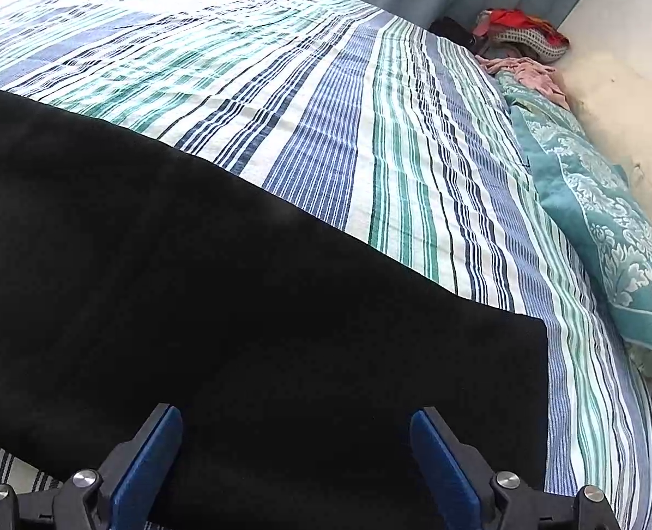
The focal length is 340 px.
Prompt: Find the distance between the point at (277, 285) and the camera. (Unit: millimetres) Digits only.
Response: 141

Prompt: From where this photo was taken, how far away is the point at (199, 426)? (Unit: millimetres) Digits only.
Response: 101

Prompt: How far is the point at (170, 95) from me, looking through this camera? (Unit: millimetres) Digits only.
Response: 224

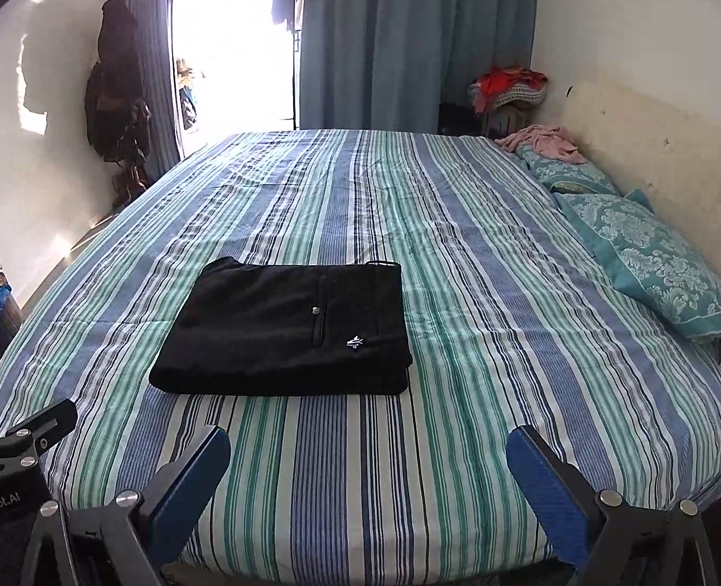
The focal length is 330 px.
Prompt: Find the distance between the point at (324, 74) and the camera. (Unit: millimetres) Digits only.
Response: 2011

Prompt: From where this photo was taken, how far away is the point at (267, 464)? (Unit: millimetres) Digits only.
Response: 286

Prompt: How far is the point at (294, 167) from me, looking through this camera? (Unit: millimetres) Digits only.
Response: 1057

